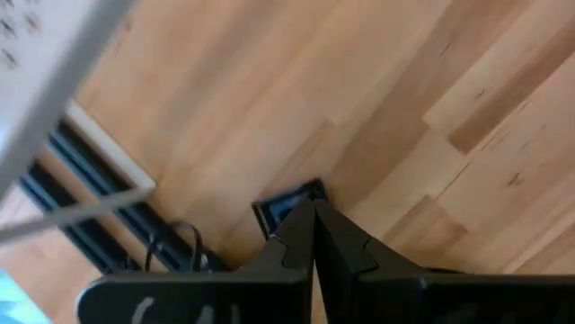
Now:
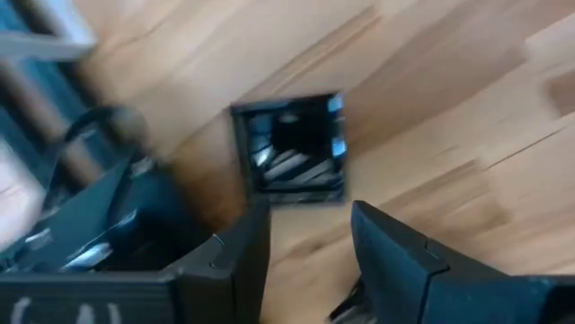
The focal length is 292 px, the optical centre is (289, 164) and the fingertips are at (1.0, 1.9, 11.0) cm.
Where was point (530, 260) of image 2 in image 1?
[494, 257]
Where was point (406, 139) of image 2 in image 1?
[374, 195]
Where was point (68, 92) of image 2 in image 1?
[143, 221]
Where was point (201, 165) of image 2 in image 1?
[241, 249]
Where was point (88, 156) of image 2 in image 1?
[165, 261]
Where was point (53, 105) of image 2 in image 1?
[134, 233]
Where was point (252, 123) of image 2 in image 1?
[269, 211]
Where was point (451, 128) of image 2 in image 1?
[401, 180]
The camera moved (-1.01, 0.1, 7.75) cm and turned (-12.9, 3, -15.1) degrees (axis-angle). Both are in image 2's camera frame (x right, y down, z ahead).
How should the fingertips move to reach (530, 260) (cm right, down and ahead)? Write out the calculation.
In image 1: (494, 257)
Lens distortion: small
Corrected for the turn = (494, 257) rotated by (12.9, -3, 15.1) degrees = (441, 230)
Parallax in x = 441 - 530 = -89 px
Pixels from centre = 441 - 289 = 152 px
Depth = (focal length * move right - pixels from centre * move ahead) / parallax = (292 * (-1.01) - 152 * 7.75) / (-89) = (-294.92 - 1178) / (-89) = -1472.92 / (-89) = 16.5 cm
Right of the camera ≈ 13.8 cm
Down from the camera ≈ 5.6 cm
Offset = (right, down, depth) - fingertips = (13.8, 5.6, 16.5) - (1.0, 1.9, 11.0) = (12.8, 3.7, 5.5) cm
Would closing now pinch that exact spot? no
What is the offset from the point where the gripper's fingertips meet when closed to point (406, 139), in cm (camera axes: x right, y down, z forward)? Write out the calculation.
In image 1: (374, 195)
Lens distortion: small
Corrected for the turn = (374, 195) rotated by (12.9, -3, 15.1) degrees = (355, 149)
Parallax in x = 355 - 406 = -51 px
Pixels from centre = 355 - 289 = 66 px
Depth = (focal length * move right - pixels from centre * move ahead) / parallax = (292 * (-1.01) - 66 * 7.75) / (-51) = (-294.92 - 511.5) / (-51) = -806.42 / (-51) = 15.8 cm
Right of the camera = (x - centre x) * depth / focal length = (406 - 289) * 15.8 / 292 = 6.3 cm
Down from the camera = (y - centre y) * depth / focal length = (139 - 164) * 15.8 / 292 = -1.4 cm
Offset = (right, down, depth) - fingertips = (6.3, -1.4, 15.8) - (1.0, 1.9, 11.0) = (5.3, -3.3, 4.8) cm
Would closing now pinch that exact spot? no
